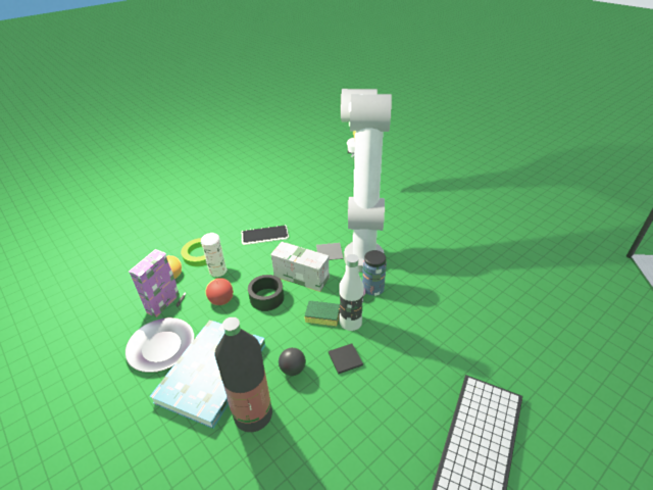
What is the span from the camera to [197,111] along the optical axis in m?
2.30

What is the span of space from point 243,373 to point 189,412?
0.24 meters

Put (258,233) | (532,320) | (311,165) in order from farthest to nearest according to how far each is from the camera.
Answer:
1. (311,165)
2. (258,233)
3. (532,320)

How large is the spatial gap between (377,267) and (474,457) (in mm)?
504

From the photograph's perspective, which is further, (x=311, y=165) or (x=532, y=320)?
(x=311, y=165)

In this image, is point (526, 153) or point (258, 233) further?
point (526, 153)

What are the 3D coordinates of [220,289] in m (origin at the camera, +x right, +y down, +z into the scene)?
(-0.290, 0.122, 1.203)

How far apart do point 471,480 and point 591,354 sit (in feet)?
1.57

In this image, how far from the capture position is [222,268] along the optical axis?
4.338 feet

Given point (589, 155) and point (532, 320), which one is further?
point (589, 155)

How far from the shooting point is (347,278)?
42.01 inches

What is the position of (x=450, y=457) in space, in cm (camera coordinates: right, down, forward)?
(25.1, 43.1, 88.9)

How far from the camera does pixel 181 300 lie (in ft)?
4.10

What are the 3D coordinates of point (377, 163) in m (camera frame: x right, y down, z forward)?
(0.135, -0.216, 1.168)

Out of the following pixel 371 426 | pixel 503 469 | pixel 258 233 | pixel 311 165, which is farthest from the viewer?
pixel 311 165

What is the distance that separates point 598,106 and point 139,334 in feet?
7.79

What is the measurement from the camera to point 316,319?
1.17m

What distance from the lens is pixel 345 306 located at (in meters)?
1.11

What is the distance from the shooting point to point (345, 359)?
1.08 metres

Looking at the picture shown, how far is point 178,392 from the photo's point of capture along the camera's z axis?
1.00 meters

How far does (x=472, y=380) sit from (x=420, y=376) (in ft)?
0.39

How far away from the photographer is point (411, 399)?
1008mm

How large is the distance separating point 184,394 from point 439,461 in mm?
574
